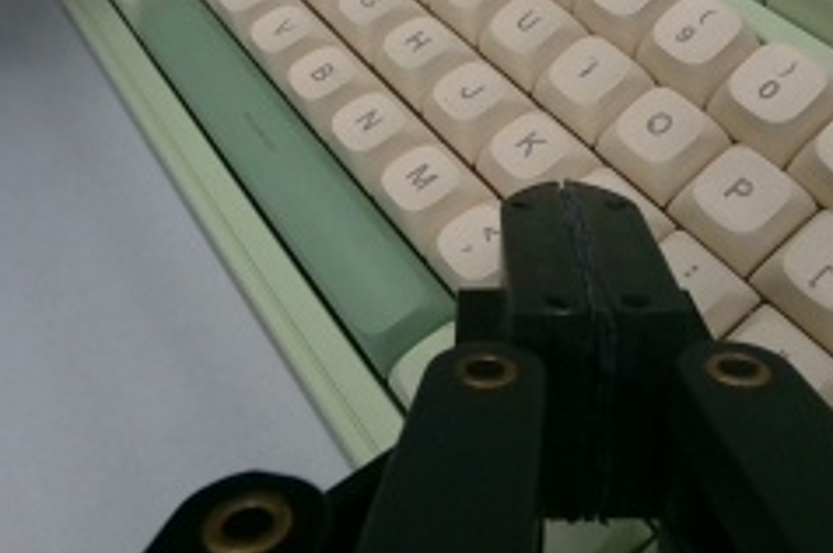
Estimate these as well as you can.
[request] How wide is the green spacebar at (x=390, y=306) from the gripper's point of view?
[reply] 1.7 cm
